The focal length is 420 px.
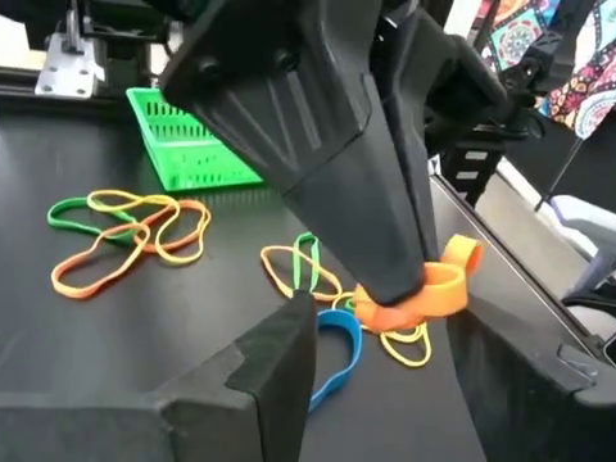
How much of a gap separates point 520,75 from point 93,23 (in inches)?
23.39

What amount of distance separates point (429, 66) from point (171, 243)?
0.27 m

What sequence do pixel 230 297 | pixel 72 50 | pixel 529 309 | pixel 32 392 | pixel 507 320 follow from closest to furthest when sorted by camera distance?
1. pixel 507 320
2. pixel 32 392
3. pixel 230 297
4. pixel 529 309
5. pixel 72 50

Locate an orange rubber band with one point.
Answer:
(426, 298)

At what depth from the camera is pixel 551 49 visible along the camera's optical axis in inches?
24.09

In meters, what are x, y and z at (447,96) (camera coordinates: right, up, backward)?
(0.058, 0.056, -0.168)

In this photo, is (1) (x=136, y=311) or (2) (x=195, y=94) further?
(1) (x=136, y=311)

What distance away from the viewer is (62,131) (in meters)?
0.44

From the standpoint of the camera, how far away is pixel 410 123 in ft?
0.35

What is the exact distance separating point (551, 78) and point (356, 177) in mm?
699

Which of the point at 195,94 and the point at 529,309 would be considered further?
the point at 529,309

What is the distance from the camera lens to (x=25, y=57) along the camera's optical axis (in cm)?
52.6

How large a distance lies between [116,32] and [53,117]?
11.1 centimetres

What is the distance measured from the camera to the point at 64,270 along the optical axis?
30.4 centimetres

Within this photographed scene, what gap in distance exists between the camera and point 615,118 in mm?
1900

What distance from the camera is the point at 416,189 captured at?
96 mm

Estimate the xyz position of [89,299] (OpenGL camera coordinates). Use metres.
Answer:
(-0.146, -0.046, -0.291)

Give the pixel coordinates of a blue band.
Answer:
[336,347]

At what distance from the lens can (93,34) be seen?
42.8 centimetres
